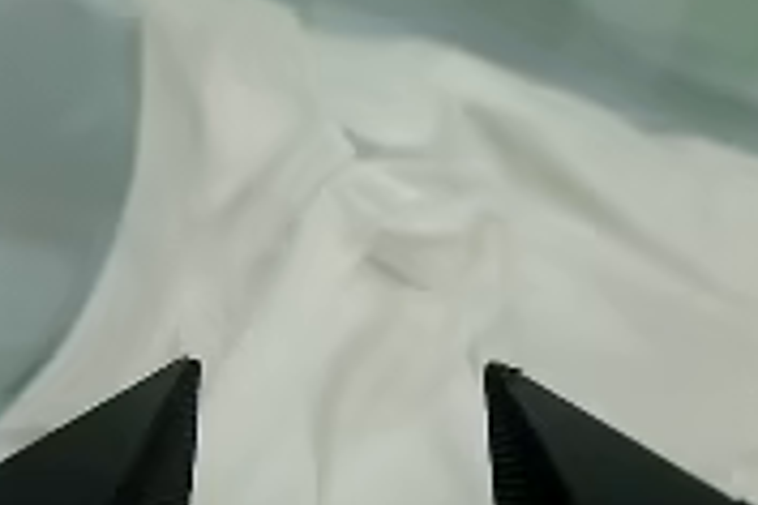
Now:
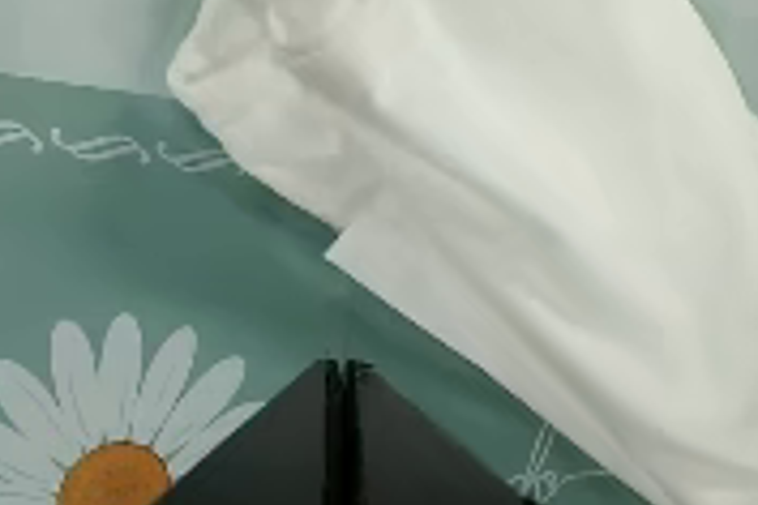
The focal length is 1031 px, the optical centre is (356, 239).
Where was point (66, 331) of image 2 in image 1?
out of view
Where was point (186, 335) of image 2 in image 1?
out of view
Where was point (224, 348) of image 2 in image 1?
out of view
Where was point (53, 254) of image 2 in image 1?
out of view
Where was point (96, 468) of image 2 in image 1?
out of view
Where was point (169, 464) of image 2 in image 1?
out of view
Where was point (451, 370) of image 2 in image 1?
out of view
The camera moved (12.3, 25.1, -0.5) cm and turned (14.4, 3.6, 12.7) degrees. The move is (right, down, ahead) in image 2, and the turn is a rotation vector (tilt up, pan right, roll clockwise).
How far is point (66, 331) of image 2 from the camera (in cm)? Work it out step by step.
Match in image 1: out of view, so can't triangulate
Depth ≈ 32.6 cm
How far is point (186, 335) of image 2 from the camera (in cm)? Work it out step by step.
Match in image 1: out of view, so can't triangulate
Depth ≈ 34.7 cm
